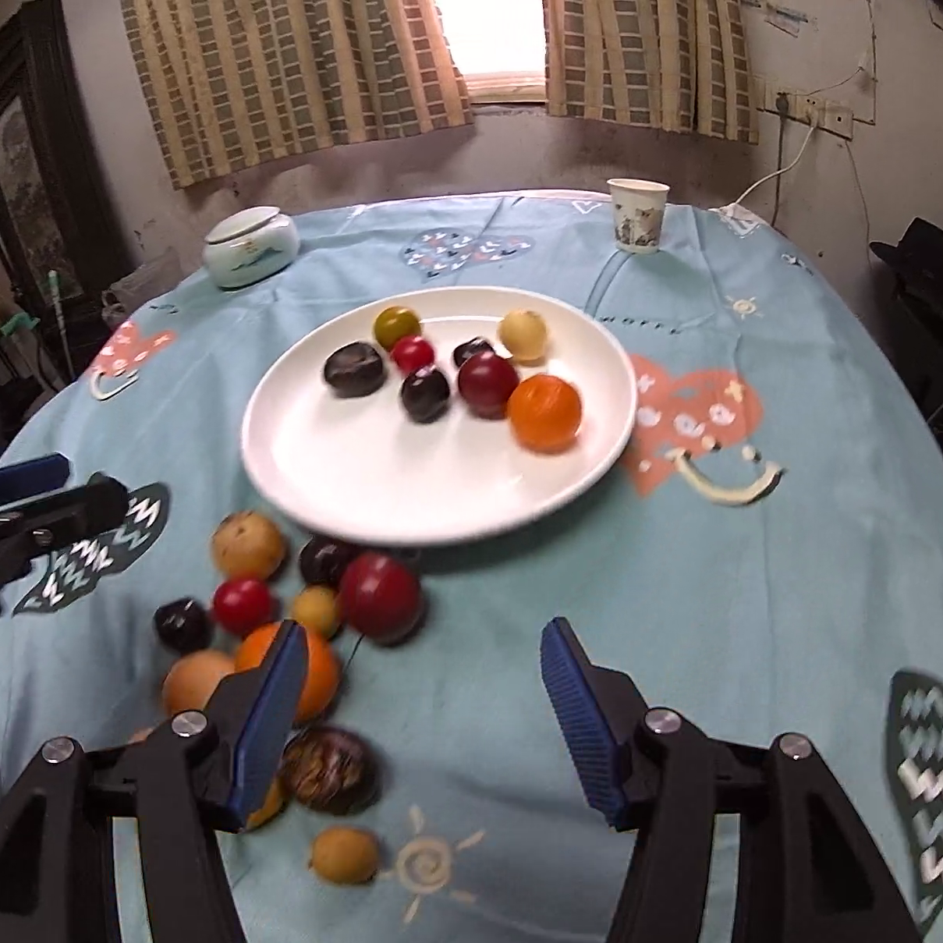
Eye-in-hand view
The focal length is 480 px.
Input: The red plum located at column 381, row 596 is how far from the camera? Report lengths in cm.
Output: Close to 21 centimeters.
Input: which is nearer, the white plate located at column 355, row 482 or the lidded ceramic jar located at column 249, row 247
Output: Closer: the white plate
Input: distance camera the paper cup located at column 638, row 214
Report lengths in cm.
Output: About 42 centimeters from the camera.
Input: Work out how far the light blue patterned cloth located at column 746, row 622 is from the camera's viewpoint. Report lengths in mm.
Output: Estimated at 194 millimeters.
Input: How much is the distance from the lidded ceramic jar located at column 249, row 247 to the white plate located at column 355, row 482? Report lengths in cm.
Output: About 44 centimeters.
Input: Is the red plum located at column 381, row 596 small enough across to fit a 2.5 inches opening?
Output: yes
